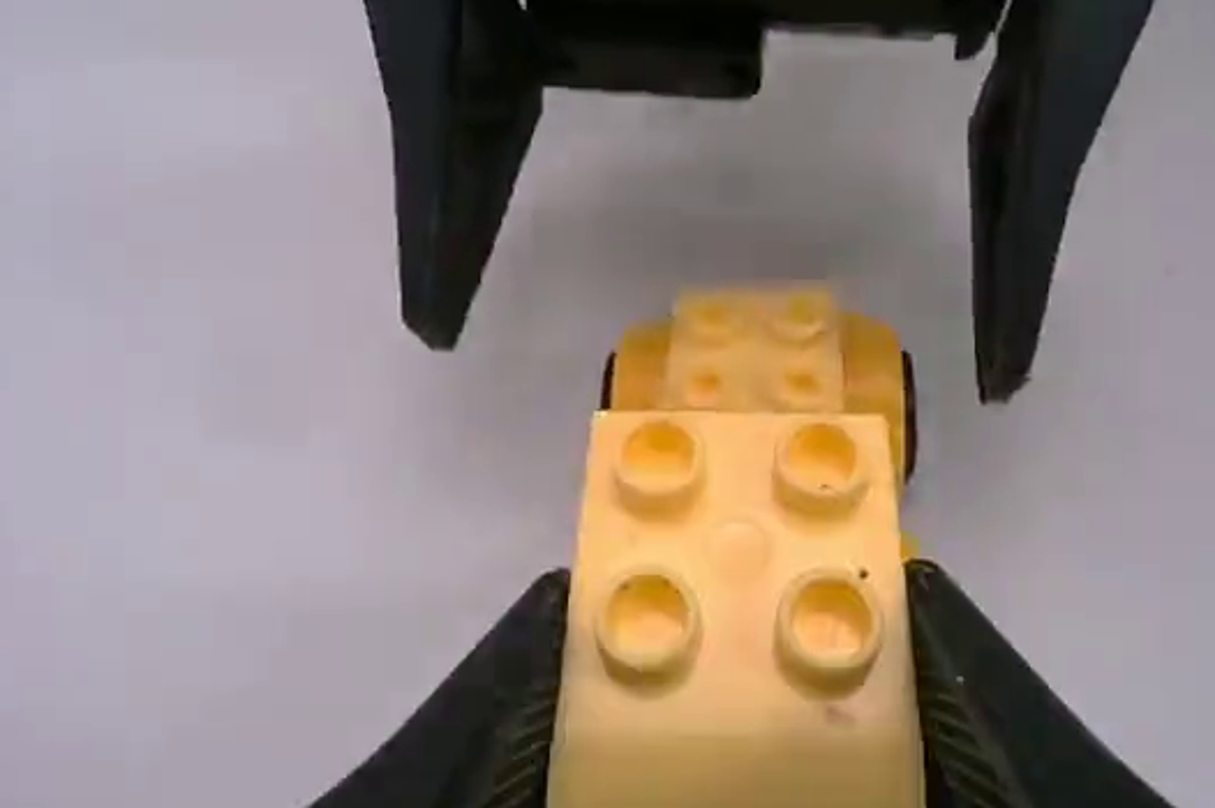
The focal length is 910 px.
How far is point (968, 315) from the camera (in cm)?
22.2
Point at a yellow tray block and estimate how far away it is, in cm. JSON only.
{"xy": [740, 689], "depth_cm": 7.7}
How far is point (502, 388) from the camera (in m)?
0.212
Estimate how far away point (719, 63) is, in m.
0.194
